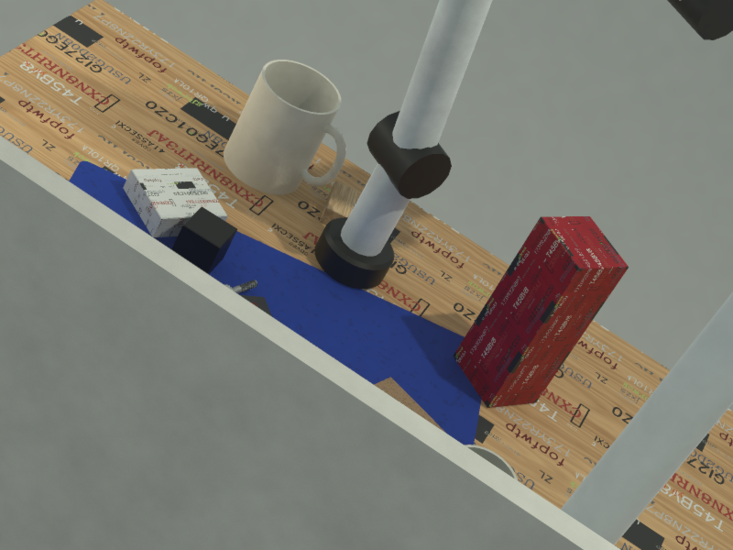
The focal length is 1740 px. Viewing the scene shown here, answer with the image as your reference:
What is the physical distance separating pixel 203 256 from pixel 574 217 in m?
0.368

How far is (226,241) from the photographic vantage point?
172.4cm

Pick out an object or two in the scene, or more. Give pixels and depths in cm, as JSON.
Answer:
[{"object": "box", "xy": [169, 198], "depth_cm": 176.2}]

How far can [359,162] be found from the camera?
3.590 m

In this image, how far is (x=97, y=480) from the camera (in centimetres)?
117.4

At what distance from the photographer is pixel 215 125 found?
1.944 meters

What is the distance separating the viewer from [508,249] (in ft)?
11.757

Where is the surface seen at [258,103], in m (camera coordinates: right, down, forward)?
(-0.114, -0.182, 1.842)

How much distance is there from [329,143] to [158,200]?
1860 mm

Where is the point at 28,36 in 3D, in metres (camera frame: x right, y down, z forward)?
(-0.665, -0.470, 3.427)

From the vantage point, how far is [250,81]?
3646 mm

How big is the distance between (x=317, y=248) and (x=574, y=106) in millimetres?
2430

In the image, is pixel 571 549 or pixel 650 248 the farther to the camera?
pixel 650 248

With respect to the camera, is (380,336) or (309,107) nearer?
(380,336)

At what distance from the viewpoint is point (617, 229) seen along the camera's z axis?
3826 millimetres

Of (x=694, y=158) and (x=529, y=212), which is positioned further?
(x=694, y=158)

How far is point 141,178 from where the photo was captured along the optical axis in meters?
1.767

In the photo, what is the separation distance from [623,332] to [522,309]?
72.88 inches
